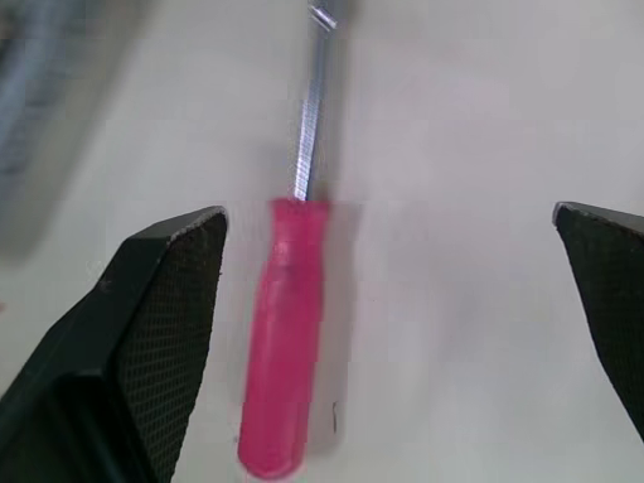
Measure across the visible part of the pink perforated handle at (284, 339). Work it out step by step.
Actual size ≈ 2.0 cm
Endpoints: (252, 335), (316, 343)
Size in pixels = √((316 - 252)² + (343 - 335)²) = 64 px
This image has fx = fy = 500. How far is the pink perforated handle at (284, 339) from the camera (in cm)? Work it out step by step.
Distance = focal length · actual size / size in pixels = 500 · 2.0 / 64 = 15.6 cm
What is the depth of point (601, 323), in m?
0.09
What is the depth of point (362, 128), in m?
0.15
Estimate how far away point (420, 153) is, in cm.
15.3
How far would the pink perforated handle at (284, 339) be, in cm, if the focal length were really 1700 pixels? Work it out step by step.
Distance = focal length · actual size / size in pixels = 1700 · 2.0 / 64 = 53.1 cm
